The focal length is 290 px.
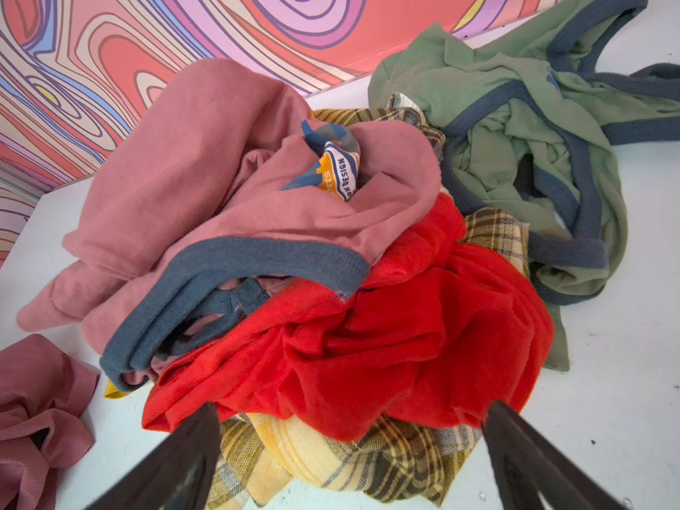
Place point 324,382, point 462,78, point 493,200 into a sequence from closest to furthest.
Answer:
point 324,382 → point 493,200 → point 462,78

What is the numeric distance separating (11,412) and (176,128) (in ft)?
1.197

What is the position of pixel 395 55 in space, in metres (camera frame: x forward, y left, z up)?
(0.356, -0.071, 0.236)

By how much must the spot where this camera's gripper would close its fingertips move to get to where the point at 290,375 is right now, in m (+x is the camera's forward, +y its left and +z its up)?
(0.072, 0.031, -0.016)

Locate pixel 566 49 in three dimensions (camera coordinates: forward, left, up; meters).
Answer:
(0.252, -0.207, 0.175)

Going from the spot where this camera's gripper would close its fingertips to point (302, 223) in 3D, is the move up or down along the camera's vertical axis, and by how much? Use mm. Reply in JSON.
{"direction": "up", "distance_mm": 67}

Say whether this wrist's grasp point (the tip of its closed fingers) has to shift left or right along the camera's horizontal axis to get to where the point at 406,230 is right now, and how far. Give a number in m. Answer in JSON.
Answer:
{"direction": "right", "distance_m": 0.033}

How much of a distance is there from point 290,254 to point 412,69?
0.272 metres

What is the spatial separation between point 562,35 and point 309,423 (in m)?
0.351

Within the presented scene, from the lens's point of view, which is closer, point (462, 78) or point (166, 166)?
point (166, 166)

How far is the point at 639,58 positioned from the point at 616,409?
0.309 m

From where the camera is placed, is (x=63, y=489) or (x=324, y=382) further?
(x=63, y=489)

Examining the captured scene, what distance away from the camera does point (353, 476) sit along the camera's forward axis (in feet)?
0.562

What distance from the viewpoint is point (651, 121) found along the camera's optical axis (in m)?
0.211

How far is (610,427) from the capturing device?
17.5 centimetres

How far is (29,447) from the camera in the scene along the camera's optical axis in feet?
0.985

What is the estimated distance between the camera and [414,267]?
139 millimetres

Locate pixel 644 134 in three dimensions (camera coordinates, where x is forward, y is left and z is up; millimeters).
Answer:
(217, -240, 89)

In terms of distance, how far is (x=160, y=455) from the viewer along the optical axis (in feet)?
0.237

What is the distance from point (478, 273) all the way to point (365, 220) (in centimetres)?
8.8

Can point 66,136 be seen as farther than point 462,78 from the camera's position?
Yes

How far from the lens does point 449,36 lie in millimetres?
296

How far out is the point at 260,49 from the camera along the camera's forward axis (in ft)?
1.417

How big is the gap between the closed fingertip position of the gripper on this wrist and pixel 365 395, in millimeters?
52

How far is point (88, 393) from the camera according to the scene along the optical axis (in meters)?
0.354

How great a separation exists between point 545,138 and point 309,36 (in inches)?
13.56

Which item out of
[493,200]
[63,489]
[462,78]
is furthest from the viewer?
[63,489]
